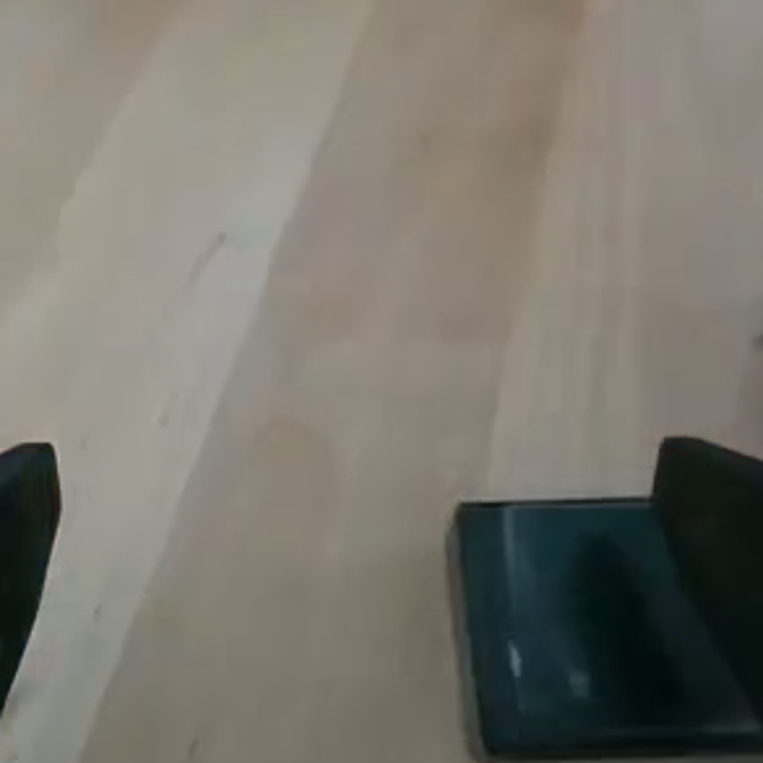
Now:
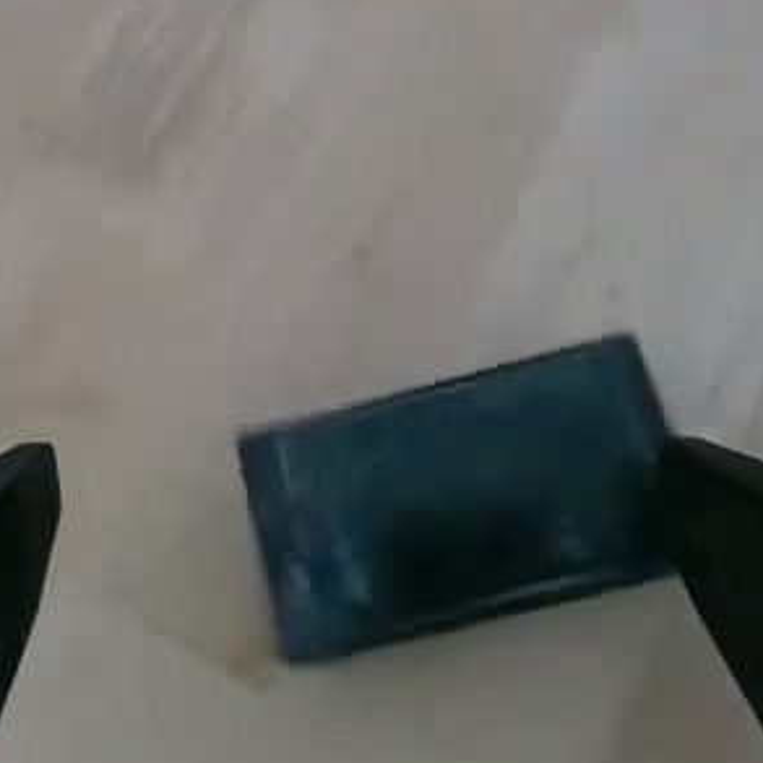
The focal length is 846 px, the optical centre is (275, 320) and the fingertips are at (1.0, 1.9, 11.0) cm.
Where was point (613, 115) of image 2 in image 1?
[36, 342]
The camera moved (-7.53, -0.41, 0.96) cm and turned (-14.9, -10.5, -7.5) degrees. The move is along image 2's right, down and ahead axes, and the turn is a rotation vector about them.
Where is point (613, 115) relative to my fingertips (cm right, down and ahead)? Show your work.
In image 1: (36, 342)
Lens distortion: small
With the camera's turn undone = (36, 342) rotated by (14.9, 10.5, 7.5) degrees = (206, 100)
Parallax in x = 206 - 613 = -407 px
Pixels from centre = 206 - 275 = -69 px
Depth = (focal length × move right - pixels from centre × move ahead) / parallax = (846 × (-7.53) - (-69) × 0.96) / (-407) = (-6370.38 - (-66.24)) / (-407) = -6304.14 / (-407) = 15.5 cm
Right of the camera = (x - centre x) × depth / focal length = (613 - 275) × 15.5 / 846 = 6.2 cm
Down from the camera = (y - centre y) × depth / focal length = (115 - 320) × 15.5 / 846 = -3.8 cm
Offset = (right, down, depth) - fingertips = (6.2, -3.8, 15.5) - (1.0, 1.9, 11.0) = (5.2, -5.7, 4.5) cm
Between the fingers? no
